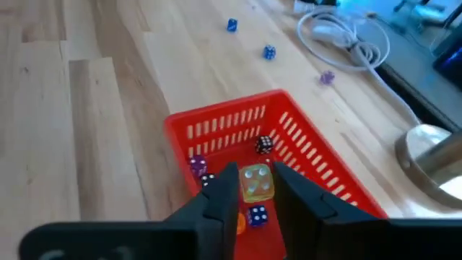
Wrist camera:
If the robot picked up the pink die at (198, 163), which way would it have to carry it in the image to reach the blue die at (257, 214), down or up? Answer in JSON.
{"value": "down"}
When the red basket at (214, 131) is moved to the blue die at (257, 214), is the motion up or down in the image? Answer in JSON.
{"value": "down"}
With the gripper fingers opening to 1 inch, is the blue die at (257, 214) too wide to fit between them? Answer in JSON.
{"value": false}
